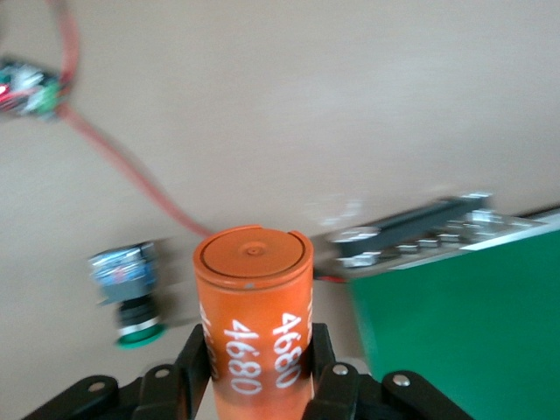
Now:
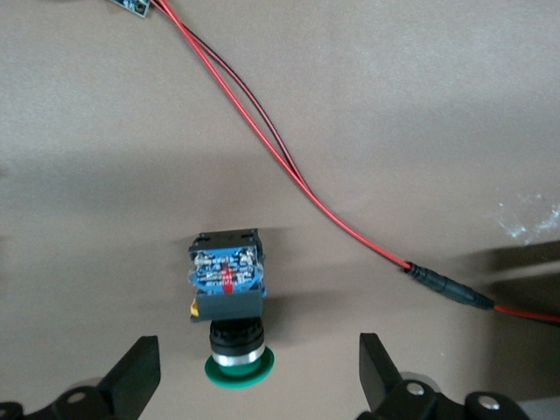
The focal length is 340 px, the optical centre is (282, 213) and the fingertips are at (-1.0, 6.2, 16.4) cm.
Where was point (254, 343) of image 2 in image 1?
[145, 315]
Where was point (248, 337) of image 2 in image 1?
[141, 311]
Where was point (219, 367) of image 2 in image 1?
[126, 336]
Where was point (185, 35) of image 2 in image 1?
[85, 135]
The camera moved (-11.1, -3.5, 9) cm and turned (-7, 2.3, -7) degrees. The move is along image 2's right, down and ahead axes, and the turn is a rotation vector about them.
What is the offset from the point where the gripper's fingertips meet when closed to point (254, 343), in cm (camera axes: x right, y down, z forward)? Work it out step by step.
Same point in image 1: (145, 315)
Lens distortion: small
Corrected for the turn = (145, 315) rotated by (7, -2.3, 7) degrees = (124, 255)
Disparity in x = 124 - 254 = -130 px
Pixels from centre = 124 - 282 = -158 px
Depth = (focal length * move right - pixels from centre * move ahead) / disparity = (340 * (-11.1) - (-158) * 9) / (-130) = (-3774 - (-1422)) / (-130) = -2352 / (-130) = 18.1 cm
Right of the camera = (x - centre x) * depth / focal length = (254 - 282) * 18.1 / 340 = -1.5 cm
Down from the camera = (y - centre y) * depth / focal length = (343 - 213) * 18.1 / 340 = 6.9 cm
Offset = (right, down, depth) - fingertips = (-1.5, 6.9, 18.1) - (-1.0, 6.2, 16.4) = (-0.5, 0.7, 1.7) cm
Between the fingers? no
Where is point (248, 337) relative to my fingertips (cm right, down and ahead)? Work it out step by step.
Same point in image 1: (141, 311)
Lens distortion: small
Corrected for the turn = (141, 311) rotated by (7, -2.3, 7) degrees = (120, 250)
Disparity in x = 120 - 248 = -128 px
Pixels from centre = 120 - 282 = -162 px
Depth = (focal length * move right - pixels from centre * move ahead) / disparity = (340 * (-11.1) - (-162) * 9) / (-128) = (-3774 - (-1458)) / (-128) = -2316 / (-128) = 18.1 cm
Right of the camera = (x - centre x) * depth / focal length = (248 - 282) * 18.1 / 340 = -1.8 cm
Down from the camera = (y - centre y) * depth / focal length = (337 - 213) * 18.1 / 340 = 6.6 cm
Offset = (right, down, depth) - fingertips = (-1.8, 6.6, 18.1) - (-1.0, 6.2, 16.4) = (-0.8, 0.4, 1.7) cm
Between the fingers? no
